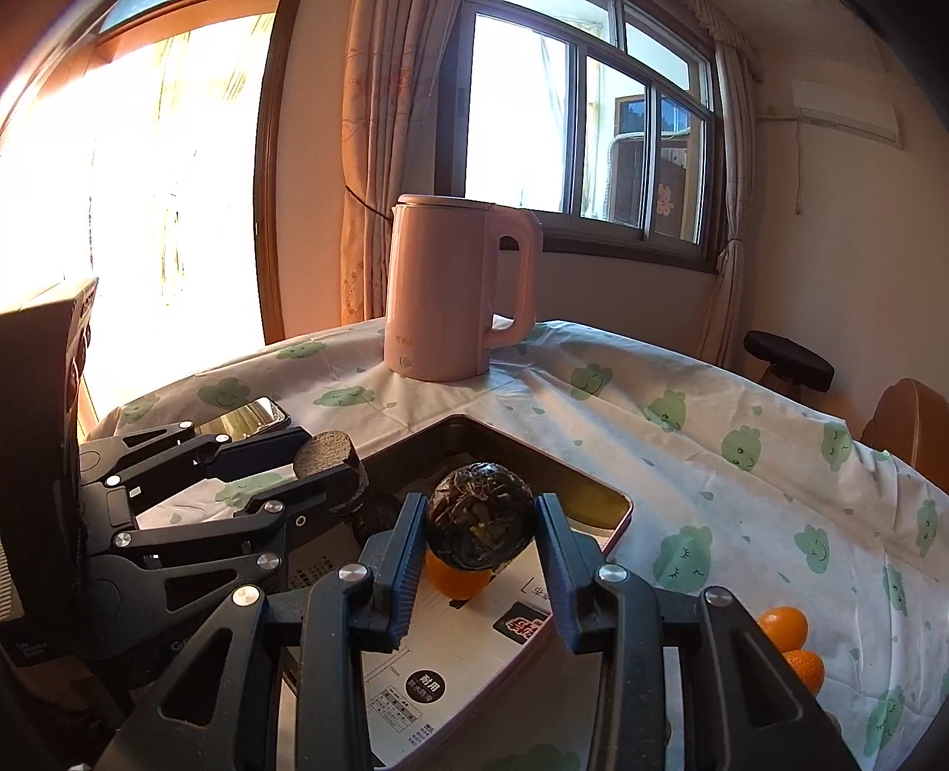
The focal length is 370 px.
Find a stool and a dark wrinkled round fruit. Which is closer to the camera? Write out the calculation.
Stool: pixel (766, 344), depth ≈ 146.0 cm
Dark wrinkled round fruit: pixel (482, 518), depth ≈ 9.9 cm
Compare the depths: 9.9 < 146.0
Closer to the camera: dark wrinkled round fruit
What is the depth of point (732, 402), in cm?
32.0
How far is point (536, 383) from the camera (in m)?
0.413
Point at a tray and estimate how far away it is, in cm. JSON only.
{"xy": [459, 652], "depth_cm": 15.5}
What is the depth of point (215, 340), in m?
0.901
